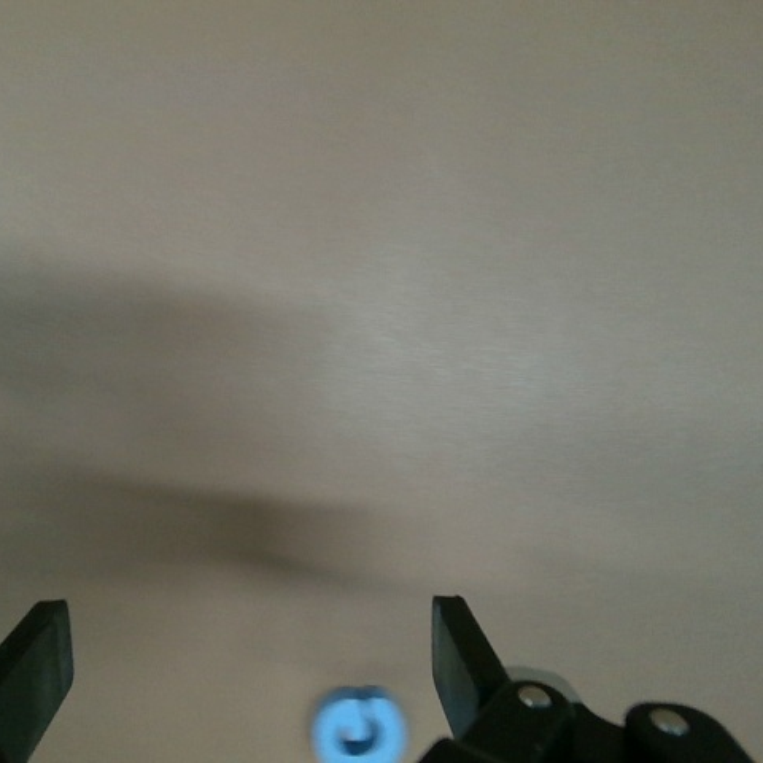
How far is the small blue letter from where the fingertips are?
9.4 centimetres.
